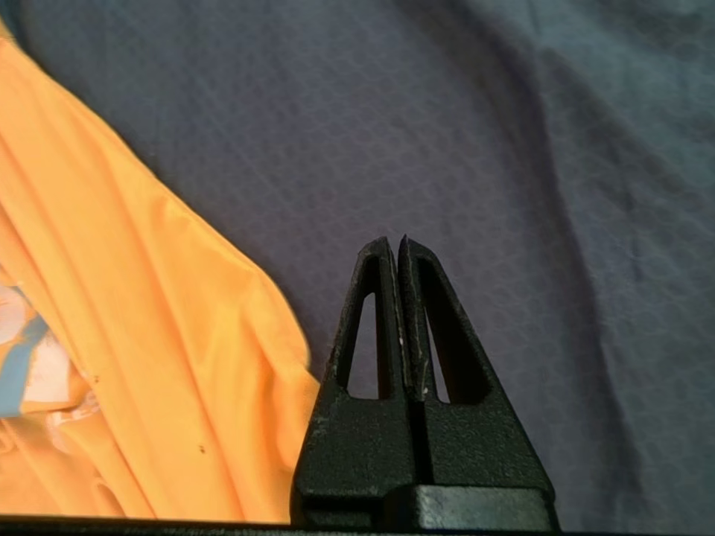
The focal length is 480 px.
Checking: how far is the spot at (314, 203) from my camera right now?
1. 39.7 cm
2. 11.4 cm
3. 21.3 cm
3
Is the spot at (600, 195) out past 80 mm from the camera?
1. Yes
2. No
1
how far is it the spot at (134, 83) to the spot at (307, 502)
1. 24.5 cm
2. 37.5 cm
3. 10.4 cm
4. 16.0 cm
1
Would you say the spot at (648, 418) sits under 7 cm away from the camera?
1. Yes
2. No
2
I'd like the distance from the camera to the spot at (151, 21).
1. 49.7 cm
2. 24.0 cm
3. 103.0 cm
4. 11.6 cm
2
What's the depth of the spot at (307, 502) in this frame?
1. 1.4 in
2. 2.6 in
2
